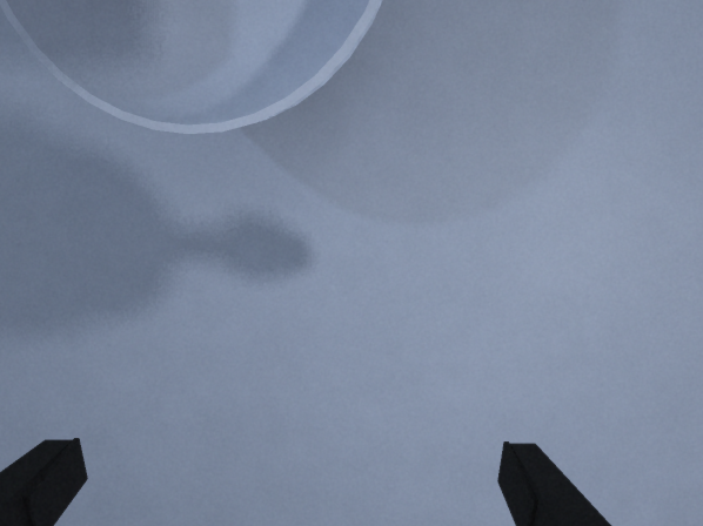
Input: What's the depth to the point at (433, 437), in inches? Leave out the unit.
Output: 9.1
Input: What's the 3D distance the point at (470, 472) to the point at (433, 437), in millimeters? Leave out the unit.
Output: 29
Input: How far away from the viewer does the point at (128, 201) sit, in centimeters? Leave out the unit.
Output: 22.1
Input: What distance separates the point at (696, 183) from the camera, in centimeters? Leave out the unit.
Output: 18.2
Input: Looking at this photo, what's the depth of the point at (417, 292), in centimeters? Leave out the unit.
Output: 21.2
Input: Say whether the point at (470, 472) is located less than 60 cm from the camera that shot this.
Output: yes
